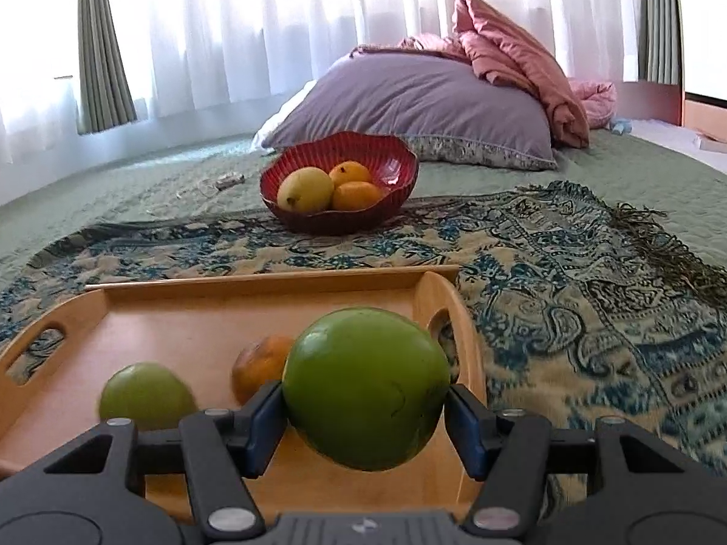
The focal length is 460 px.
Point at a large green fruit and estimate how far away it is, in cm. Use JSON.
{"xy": [369, 389], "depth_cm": 11.8}
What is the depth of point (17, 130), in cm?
114.0
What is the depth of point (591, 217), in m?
0.514
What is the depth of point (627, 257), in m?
0.424
